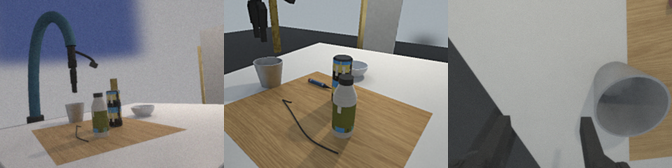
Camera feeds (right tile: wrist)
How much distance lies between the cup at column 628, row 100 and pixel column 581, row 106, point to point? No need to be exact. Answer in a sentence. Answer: Between the cup at column 628, row 100 and pixel column 581, row 106, the distance is 0.08 m.
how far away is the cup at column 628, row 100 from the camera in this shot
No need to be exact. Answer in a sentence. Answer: Looking through the camera, the cup at column 628, row 100 is about 0.27 m away.
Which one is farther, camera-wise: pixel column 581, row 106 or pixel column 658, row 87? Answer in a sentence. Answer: In terms of distance to the camera, between pixel column 581, row 106 and pixel column 658, row 87 the larger belongs to pixel column 581, row 106.
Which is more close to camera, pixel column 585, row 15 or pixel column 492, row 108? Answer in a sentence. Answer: In the depth comparison of pixel column 585, row 15 and pixel column 492, row 108, the closer one is pixel column 585, row 15.
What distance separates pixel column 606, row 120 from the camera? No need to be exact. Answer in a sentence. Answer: From the lens, pixel column 606, row 120 is about 0.24 m away.
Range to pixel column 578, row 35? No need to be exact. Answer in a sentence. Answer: Seen from the camera, pixel column 578, row 35 lies at a depth of 0.25 m.
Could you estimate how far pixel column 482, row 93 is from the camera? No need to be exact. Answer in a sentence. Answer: Pixel column 482, row 93 has a depth from the camera of 1.02 m.
